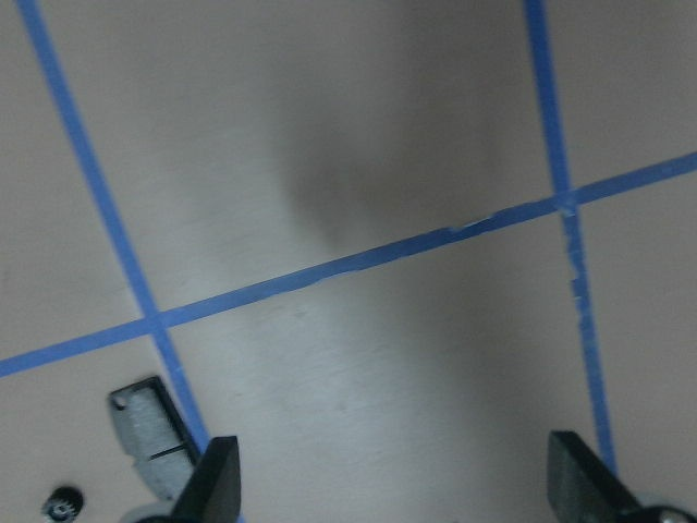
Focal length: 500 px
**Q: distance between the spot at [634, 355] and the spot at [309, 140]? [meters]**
0.232 m

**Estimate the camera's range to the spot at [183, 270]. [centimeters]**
28.8 cm

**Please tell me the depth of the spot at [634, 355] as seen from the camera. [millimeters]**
307 mm

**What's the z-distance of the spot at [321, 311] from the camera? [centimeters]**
29.5 cm

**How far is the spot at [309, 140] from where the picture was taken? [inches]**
10.6 in

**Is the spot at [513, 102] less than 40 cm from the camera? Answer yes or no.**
yes

